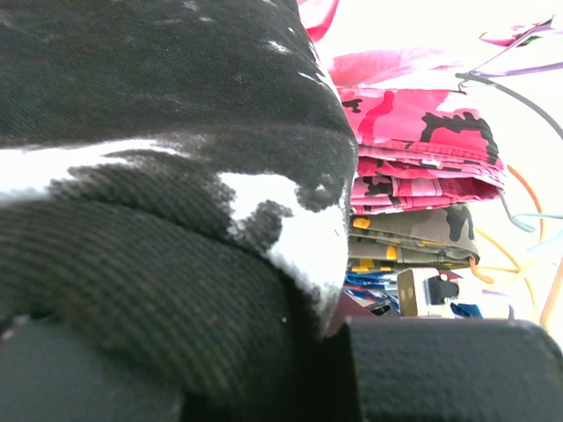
Compare the surface at (351, 243) with the surface at (384, 152): which one is closer to the camera? Reply in plain English.
The surface at (384, 152) is the nearer one.
The surface at (230, 134) closer than 200 mm to the lens? Write 1 for yes and 0 for no.
1
In this photo, does the surface at (208, 141) lie less than 33 mm from the point the shot was taken from? Write 1 for yes and 0 for no.
0
Which has more distance from the camera: the surface at (323, 109) or the surface at (527, 101)? Reply in plain English.
The surface at (527, 101) is more distant.
Check: the surface at (388, 90) nearer than 1200 mm to camera? Write 1 for yes and 0 for no.
1
Based on this photo, what's the distance between the surface at (208, 141) and the surface at (388, 90)? Reply in plain English.
Just about 537 mm.
